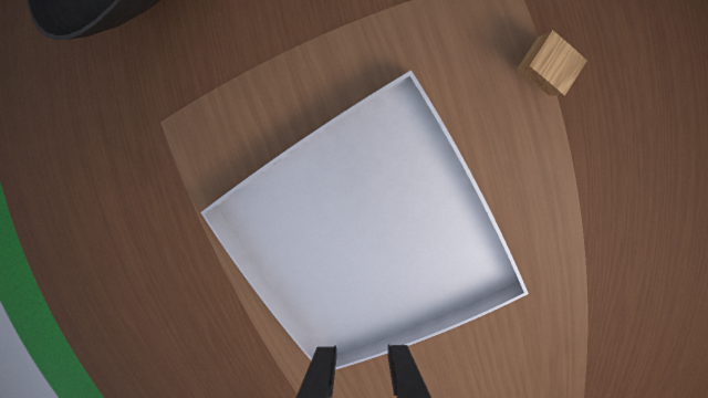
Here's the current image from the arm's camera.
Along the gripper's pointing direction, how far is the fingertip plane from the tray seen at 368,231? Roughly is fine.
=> 9 cm
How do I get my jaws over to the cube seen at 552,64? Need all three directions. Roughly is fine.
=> 10 cm to the right, 13 cm up and 3 cm forward
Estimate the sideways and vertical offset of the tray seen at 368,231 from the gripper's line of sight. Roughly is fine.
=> 1 cm to the right and 3 cm up
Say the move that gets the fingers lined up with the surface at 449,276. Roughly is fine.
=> 6 cm to the right and 0 cm up
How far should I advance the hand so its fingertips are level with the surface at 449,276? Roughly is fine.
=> 9 cm
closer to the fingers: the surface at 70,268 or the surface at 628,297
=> the surface at 628,297
